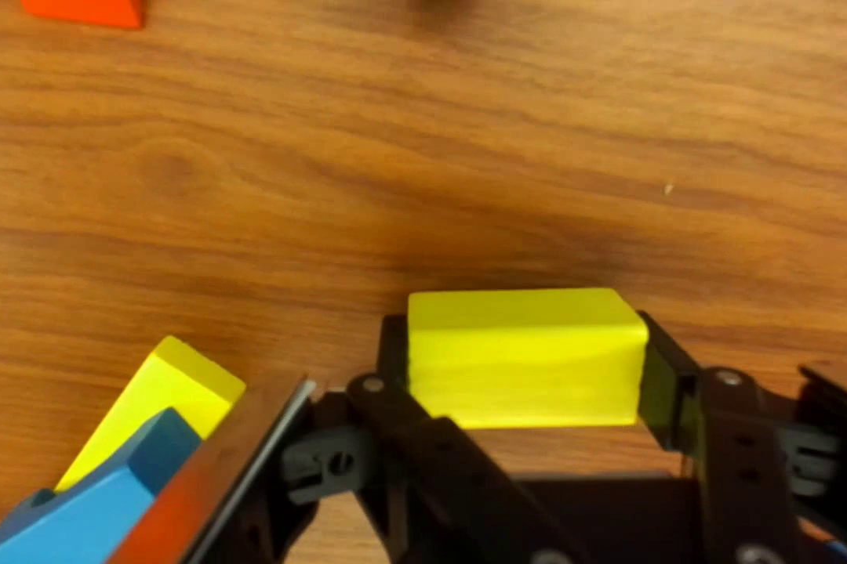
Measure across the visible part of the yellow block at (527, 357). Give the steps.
Real size ~ 3.8 cm
Edge pixels: (526, 290), (529, 428)
Size in the image = sqrt((529 - 526)**2 + (428 - 290)**2) = 138 px
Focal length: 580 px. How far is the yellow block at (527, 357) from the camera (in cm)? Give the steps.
Depth = focal length * real size / size in the image = 580 * 3.8 / 138 = 16.0 cm
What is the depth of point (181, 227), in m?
0.168
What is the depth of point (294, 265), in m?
0.172
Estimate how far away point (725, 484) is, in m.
0.084
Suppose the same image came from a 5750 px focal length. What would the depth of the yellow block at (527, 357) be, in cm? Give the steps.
Depth = focal length * real size / size in the image = 5750 * 3.8 / 138 = 158.3 cm
